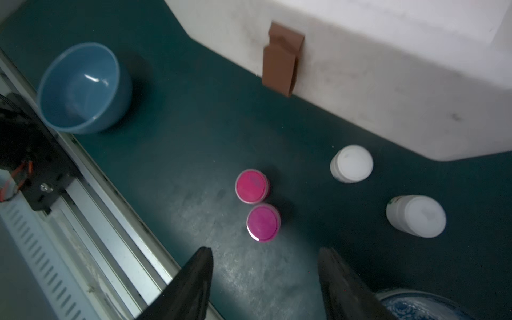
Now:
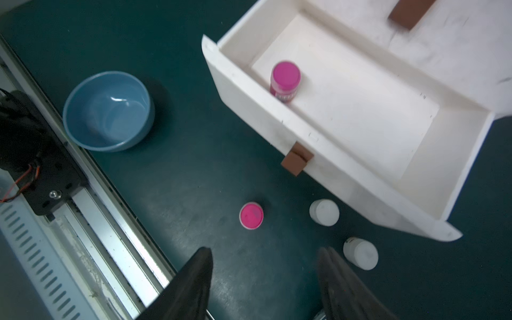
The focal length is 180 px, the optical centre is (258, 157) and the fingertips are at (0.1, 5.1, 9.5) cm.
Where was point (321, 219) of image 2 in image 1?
[347, 174]
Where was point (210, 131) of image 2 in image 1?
[195, 95]
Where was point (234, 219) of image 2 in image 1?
[233, 192]
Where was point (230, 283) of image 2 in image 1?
[236, 269]
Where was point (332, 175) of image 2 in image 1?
[345, 71]
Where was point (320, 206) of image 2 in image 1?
[342, 156]
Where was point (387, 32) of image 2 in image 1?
out of view
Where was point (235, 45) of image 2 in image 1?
out of view
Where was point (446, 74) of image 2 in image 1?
out of view
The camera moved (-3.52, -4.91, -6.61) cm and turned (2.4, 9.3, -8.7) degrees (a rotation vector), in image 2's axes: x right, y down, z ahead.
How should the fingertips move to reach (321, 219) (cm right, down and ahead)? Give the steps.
Match in image 1: (347, 174)
Lens distortion: small, but non-square pixels can throw off triangulation
Estimated depth ≈ 25.8 cm
Right of the camera ≈ 9.0 cm
Down from the camera ≈ 8.3 cm
From the fingertips = (right, down, depth) - fingertips = (9.0, 8.3, 25.8) - (0.1, 5.1, 9.5) = (8.9, 3.2, 16.3) cm
Between the fingers? no
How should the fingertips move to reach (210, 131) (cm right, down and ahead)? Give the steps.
Match in image 1: (195, 95)
Lens distortion: small
Corrected for the turn = (195, 95) rotated by (-2.4, -9.3, 8.7) degrees = (172, 88)
Parallax in y = 88 - 131 = -43 px
Pixels from centre = 88 - 157 = -69 px
Depth = (focal length * move down - pixels from centre * move ahead) / parallax = (180 * (-4.91) - (-69) * (-6.61)) / (-43) = (-883.8 - 456.09) / (-43) = -1339.89 / (-43) = 31.2 cm
Right of the camera ≈ -8.4 cm
Down from the camera ≈ -4.2 cm
From the fingertips = (right, down, depth) - fingertips = (-8.4, -4.2, 31.2) - (0.1, 5.1, 9.5) = (-8.5, -9.3, 21.7) cm
Between the fingers? no
